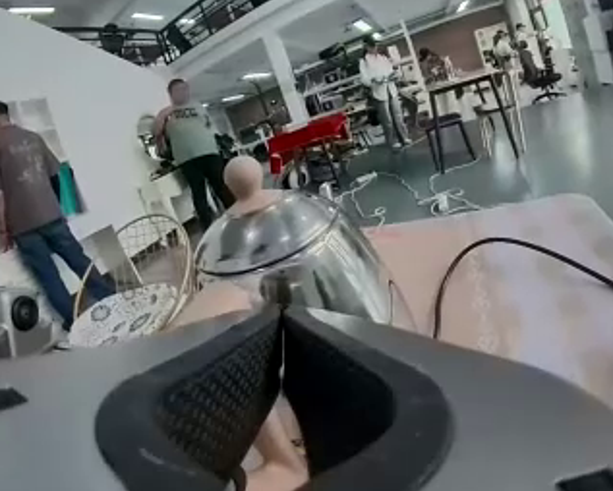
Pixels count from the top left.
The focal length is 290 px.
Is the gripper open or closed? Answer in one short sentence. The gripper looks closed, with its tips together.
Please report the distance between the lens and the surface at (31, 111). Use a full sentence. The camera's distance to the surface at (31, 111) comes out to 1.67m.
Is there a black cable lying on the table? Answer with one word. Yes
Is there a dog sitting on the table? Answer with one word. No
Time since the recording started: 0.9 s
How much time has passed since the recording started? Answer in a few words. 0.9 seconds
